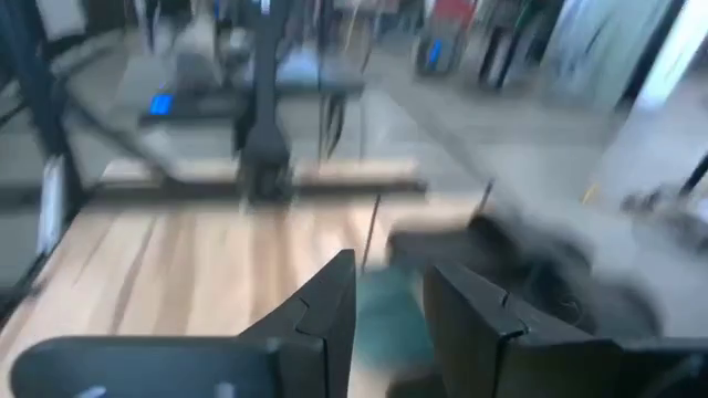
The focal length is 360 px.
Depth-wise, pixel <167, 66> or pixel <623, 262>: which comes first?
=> pixel <167, 66>
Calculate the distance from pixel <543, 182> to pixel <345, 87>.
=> 2.41 m
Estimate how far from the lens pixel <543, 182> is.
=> 2.95 m
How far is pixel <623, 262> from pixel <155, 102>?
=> 2.60 m
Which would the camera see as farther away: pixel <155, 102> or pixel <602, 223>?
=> pixel <602, 223>
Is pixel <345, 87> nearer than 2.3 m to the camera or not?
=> yes
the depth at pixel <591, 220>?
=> 2.55 m
